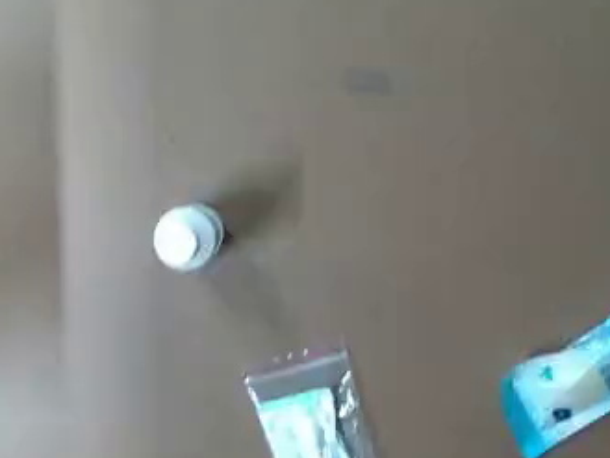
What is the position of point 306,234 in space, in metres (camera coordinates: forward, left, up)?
(0.595, -0.001, -0.006)

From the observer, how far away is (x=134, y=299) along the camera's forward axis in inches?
23.56

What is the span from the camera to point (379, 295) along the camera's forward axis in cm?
59.9

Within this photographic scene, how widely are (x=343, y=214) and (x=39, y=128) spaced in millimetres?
259

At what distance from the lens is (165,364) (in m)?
0.602

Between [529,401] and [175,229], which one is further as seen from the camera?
[529,401]

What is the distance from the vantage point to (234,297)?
59.9 centimetres

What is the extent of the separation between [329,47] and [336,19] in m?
0.022

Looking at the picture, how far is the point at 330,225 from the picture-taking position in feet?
1.951

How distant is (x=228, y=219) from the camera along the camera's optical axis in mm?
595

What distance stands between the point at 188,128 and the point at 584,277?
345mm

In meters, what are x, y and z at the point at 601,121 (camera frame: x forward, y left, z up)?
(0.590, -0.233, 0.083)

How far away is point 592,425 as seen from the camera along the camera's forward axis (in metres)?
0.606

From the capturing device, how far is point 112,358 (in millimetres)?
602

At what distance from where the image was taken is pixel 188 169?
59.1cm

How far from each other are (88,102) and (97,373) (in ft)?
0.745

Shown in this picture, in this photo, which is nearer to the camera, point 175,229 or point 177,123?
point 175,229

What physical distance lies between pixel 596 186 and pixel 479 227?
0.097 metres

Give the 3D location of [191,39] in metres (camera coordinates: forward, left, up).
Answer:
(0.585, 0.091, 0.149)

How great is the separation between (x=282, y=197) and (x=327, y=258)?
0.062 meters
